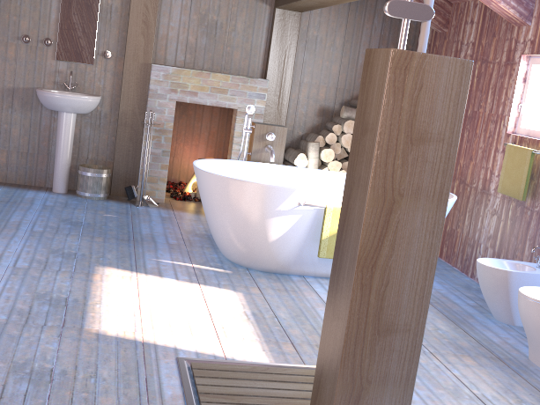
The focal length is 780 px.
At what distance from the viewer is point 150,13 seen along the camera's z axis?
7.29 metres

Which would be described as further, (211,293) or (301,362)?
(211,293)

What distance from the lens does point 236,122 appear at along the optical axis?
296 inches

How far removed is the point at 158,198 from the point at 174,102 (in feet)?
3.07

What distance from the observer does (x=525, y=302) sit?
418 cm

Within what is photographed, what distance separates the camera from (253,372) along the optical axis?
3584mm

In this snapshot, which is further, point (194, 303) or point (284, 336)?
point (194, 303)

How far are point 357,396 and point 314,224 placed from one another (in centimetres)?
283

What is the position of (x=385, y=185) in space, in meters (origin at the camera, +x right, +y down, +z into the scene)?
(0.34, -0.05, 2.34)

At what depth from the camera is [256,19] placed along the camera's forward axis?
24.9 feet

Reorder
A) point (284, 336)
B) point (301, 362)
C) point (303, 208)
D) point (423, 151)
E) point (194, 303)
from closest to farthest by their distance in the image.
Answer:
point (423, 151)
point (301, 362)
point (284, 336)
point (194, 303)
point (303, 208)

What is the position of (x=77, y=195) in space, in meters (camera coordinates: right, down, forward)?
(-1.80, -0.06, 7.25)

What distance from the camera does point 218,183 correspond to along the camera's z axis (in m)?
5.22

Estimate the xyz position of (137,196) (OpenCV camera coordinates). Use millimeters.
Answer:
(-1267, -54, 7471)

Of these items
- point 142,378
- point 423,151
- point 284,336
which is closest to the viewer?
point 423,151

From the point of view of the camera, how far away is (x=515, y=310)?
16.2 feet

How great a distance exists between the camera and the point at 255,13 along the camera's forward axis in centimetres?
757

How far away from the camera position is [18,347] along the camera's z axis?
11.5 ft

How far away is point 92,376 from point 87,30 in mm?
4710

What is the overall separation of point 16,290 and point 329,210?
6.72 ft

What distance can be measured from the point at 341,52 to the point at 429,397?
15.8 ft

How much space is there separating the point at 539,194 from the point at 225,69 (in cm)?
344

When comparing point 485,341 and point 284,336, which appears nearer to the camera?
point 284,336
